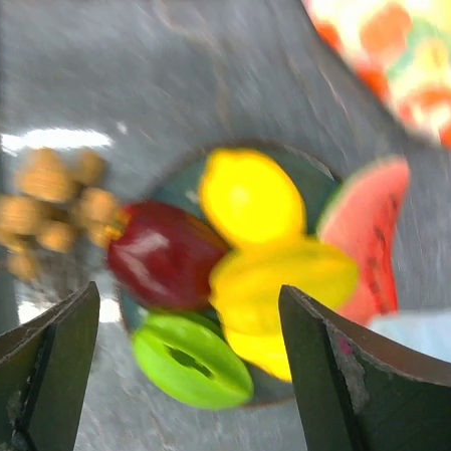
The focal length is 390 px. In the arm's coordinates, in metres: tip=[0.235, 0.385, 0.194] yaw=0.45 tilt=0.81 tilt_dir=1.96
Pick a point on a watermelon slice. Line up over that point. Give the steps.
Watermelon slice: at (358, 223)
Going straight down, the gripper lands at: (181, 265)
Gap right in the picture ≈ 0.128 m
Gap up in the picture ≈ 0.026 m
Picture right, in the arm's axes = (cos(yaw), sin(yaw)) = (cos(0.45), sin(0.45)) = (0.900, 0.435)
Picture up, in the arm's axes = (-sin(yaw), cos(yaw)) = (-0.435, 0.900)
Move = gap right × picture right + gap up × picture up = 0.128 × (0.900, 0.435) + 0.026 × (-0.435, 0.900) = (0.104, 0.079) m
New position = tip + move = (0.235, 0.385) + (0.104, 0.079) = (0.339, 0.464) m
Distance to move = √(0.104² + 0.079²) = 0.131 m
Lined up to begin with (within 0.02 m)? 0.131 ≥ 0.02, so no
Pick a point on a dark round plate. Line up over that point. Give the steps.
Dark round plate: at (312, 178)
Going straight down, the gripper lands at: (181, 265)
Gap right in the picture ≈ 0.104 m
Gap up in the picture ≈ 0.061 m
Picture right, in the arm's axes = (cos(yaw), sin(yaw)) = (cos(0.45), sin(0.45)) = (0.900, 0.435)
Picture up, in the arm's axes = (-sin(yaw), cos(yaw)) = (-0.435, 0.900)
Move = gap right × picture right + gap up × picture up = 0.104 × (0.900, 0.435) + 0.061 × (-0.435, 0.900) = (0.067, 0.100) m
New position = tip + move = (0.235, 0.385) + (0.067, 0.100) = (0.302, 0.485) m
Distance to move = √(0.067² + 0.100²) = 0.120 m
Lined up to begin with (within 0.02 m)? 0.120 ≥ 0.02, so no
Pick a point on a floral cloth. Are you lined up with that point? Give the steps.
Floral cloth: at (438, 59)
Going straight down, the gripper lands at: (181, 265)
Gap right in the picture ≈ 0.194 m
Gap up in the picture ≈ 0.146 m
Picture right, in the arm's axes = (cos(yaw), sin(yaw)) = (cos(0.45), sin(0.45)) = (0.900, 0.435)
Picture up, in the arm's axes = (-sin(yaw), cos(yaw)) = (-0.435, 0.900)
Move = gap right × picture right + gap up × picture up = 0.194 × (0.900, 0.435) + 0.146 × (-0.435, 0.900) = (0.111, 0.216) m
New position = tip + move = (0.235, 0.385) + (0.111, 0.216) = (0.346, 0.601) m
Distance to move = √(0.111² + 0.216²) = 0.243 m
Lined up (within 0.02 m)? 0.243 ≥ 0.02, so no
